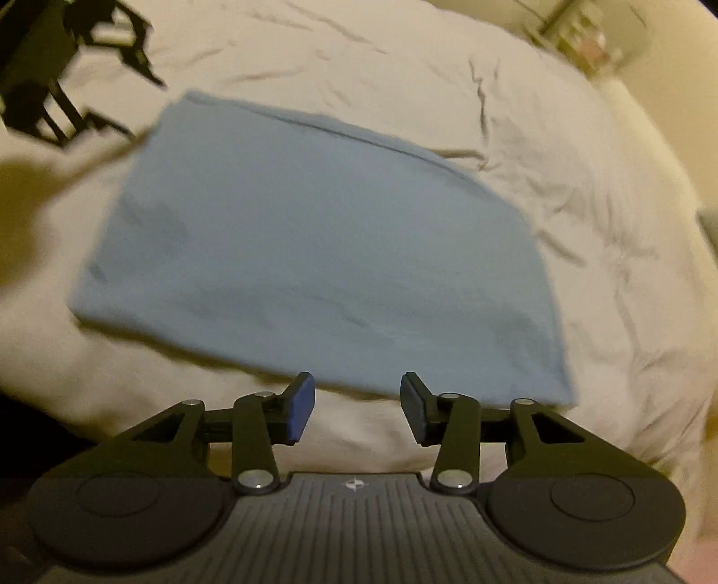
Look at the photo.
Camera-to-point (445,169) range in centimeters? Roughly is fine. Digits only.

34

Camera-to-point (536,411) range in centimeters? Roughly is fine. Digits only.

8

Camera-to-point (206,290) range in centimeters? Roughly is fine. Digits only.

21

